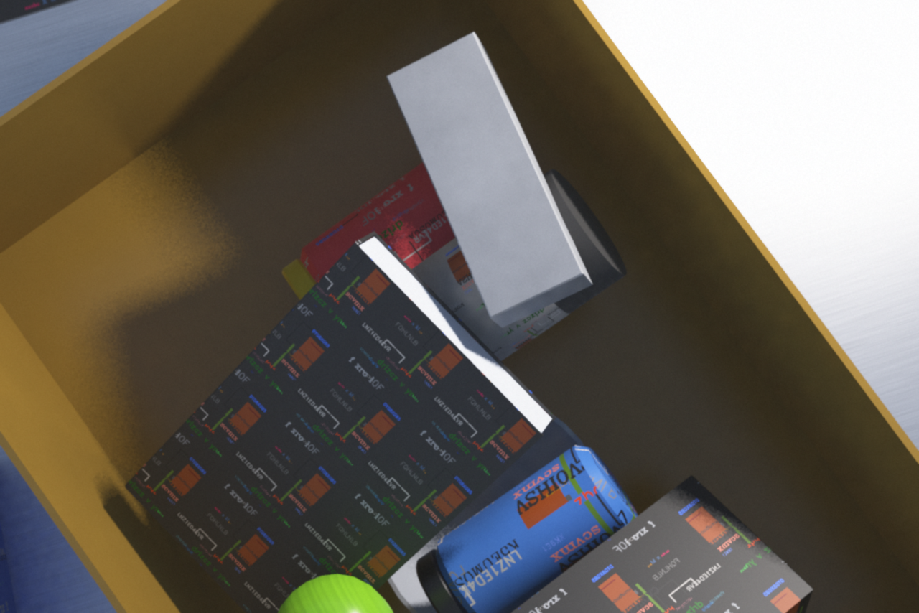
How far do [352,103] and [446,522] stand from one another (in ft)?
1.098

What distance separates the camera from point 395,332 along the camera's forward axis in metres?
0.877

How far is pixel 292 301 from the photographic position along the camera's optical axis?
1080 mm

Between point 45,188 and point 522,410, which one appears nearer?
point 522,410

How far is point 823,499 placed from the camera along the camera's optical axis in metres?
1.069

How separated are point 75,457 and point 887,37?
0.615 m

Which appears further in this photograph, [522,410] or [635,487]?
[635,487]

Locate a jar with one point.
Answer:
(526, 537)

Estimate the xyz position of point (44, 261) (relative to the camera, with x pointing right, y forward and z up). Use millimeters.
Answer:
(-284, 1081, 31)

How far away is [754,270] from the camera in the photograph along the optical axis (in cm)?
90.5

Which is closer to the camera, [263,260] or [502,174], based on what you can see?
[502,174]

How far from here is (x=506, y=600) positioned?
3.104 ft

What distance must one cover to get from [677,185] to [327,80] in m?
0.281

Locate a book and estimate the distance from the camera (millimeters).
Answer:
(340, 437), 901 millimeters

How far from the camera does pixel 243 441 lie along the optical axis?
36.17 inches

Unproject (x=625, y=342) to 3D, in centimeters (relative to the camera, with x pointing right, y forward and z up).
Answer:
(11.3, 107.8, -2.4)

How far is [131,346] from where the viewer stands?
1.077 m

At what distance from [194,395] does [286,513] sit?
181mm

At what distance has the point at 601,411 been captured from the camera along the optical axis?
1.074 meters
